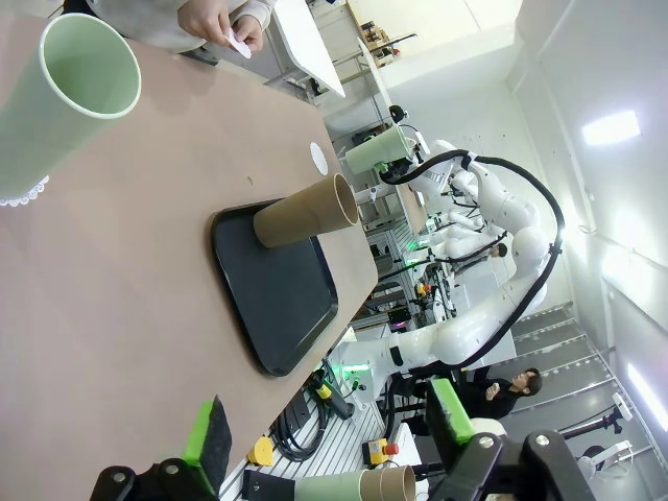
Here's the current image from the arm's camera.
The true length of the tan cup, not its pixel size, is 0.171 m.
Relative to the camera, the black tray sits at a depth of 0.611 m.
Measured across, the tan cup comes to 0.071 m.
